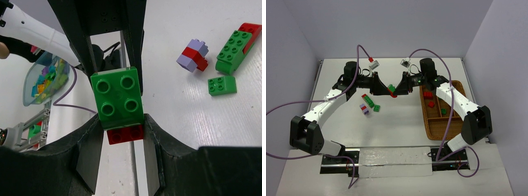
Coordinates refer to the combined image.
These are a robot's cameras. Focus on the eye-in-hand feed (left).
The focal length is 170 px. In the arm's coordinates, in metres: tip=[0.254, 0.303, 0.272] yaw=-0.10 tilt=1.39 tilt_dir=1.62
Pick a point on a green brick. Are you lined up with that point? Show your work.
Green brick: at (117, 93)
Going straight down, the gripper lands at: (212, 150)
Gap right in the image ≈ 0.019 m (measured in the arm's xy plane; from this camera angle, the point appears left of the landing spot)
Gap up in the image ≈ 0.005 m
Image right, in the arm's axes = (cos(yaw), sin(yaw)) = (cos(-0.10), sin(-0.10)) = (0.995, -0.100)
Image up, in the arm's axes = (-sin(yaw), cos(yaw)) = (0.100, 0.995)
Move = gap right × image right + gap up × image up = 0.019 × (0.995, -0.100) + 0.005 × (0.100, 0.995) = (0.019, 0.003) m
Goal = tip + move = (0.254, 0.303) + (0.019, 0.003) = (0.273, 0.306) m
Length of the move = √(0.019² + 0.003²) = 0.019 m
Lined up (within 0.02 m)? 0.019 < 0.02, so yes
